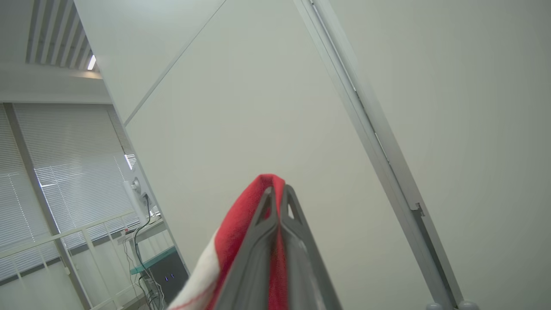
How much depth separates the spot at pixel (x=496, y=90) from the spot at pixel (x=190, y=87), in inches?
about 14.8 inches

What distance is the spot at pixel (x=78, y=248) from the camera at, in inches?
about 86.8 inches

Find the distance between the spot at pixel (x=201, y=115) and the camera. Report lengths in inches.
about 30.2 inches

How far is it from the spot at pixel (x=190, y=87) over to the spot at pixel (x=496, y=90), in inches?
about 33.0 inches

